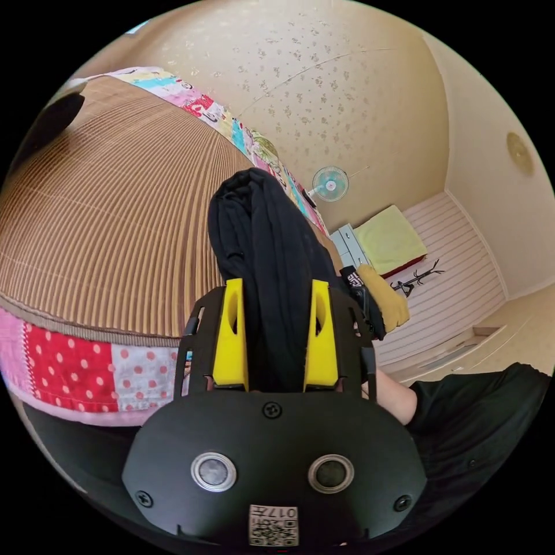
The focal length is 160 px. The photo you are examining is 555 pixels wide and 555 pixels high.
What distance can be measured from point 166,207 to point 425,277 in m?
3.429

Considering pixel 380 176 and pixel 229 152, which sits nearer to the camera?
pixel 229 152

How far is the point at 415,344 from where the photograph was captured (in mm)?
2230

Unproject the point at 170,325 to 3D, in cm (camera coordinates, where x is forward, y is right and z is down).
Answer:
(19.3, -15.0, 5.6)

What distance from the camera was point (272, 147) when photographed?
3.978 ft

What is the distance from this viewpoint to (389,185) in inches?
79.27

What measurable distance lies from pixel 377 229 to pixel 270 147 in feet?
7.310

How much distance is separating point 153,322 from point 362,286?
0.857 meters

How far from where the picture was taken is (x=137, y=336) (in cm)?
14.9

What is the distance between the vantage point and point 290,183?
145.4cm

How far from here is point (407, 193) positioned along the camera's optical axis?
214.8 cm

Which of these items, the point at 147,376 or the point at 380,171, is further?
the point at 380,171

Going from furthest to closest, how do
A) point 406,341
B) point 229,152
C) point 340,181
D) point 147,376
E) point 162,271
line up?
point 406,341
point 340,181
point 229,152
point 162,271
point 147,376

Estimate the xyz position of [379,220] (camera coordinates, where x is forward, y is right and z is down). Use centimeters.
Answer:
(246.7, 177.5, -113.5)

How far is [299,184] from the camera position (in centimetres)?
185.2

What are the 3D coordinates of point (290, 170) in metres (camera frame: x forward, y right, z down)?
(1.674, 0.128, -1.361)

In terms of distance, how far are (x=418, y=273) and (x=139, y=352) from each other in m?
3.382

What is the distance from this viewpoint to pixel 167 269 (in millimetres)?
220

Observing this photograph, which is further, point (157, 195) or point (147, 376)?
point (157, 195)

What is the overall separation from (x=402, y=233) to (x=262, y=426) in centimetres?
316.3

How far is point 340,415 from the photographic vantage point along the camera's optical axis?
44mm

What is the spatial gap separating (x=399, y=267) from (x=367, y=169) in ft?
5.376

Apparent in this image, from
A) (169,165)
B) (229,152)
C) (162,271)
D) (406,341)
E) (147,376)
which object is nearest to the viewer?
(147,376)
